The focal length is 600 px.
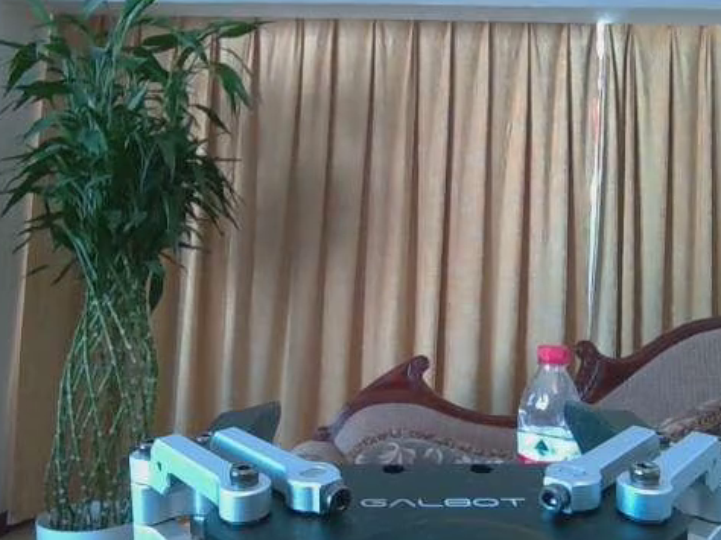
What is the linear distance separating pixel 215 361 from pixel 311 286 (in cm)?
53.9

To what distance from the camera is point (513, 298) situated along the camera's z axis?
2547 millimetres

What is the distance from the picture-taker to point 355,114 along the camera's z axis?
2.699 meters

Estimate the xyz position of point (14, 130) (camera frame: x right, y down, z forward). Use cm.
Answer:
(-147.8, -59.9, 263.4)

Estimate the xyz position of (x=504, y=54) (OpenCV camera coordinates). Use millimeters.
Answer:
(644, -967, 2648)

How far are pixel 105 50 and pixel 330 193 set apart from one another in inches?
43.20

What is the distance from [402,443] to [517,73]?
173.3 centimetres

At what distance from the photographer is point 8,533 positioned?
8.767ft

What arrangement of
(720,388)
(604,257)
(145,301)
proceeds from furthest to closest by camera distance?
(604,257), (145,301), (720,388)

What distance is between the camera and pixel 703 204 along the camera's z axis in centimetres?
251.2

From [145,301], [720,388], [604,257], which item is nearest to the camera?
[720,388]

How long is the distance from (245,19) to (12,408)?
2029 millimetres

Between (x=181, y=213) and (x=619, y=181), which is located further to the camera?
(x=619, y=181)

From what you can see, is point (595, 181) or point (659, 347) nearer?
point (659, 347)

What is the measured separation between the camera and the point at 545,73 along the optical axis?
102.65 inches

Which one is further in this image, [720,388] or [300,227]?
[300,227]

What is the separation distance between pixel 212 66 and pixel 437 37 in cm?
102.3

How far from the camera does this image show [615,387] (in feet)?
6.444

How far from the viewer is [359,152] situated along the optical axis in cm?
268.5

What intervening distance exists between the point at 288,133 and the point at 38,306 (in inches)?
53.69

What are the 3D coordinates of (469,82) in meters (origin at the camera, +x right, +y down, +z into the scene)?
(0.486, -0.833, 2.648)

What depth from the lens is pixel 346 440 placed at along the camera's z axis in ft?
6.400

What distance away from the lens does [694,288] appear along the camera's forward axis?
2497 millimetres
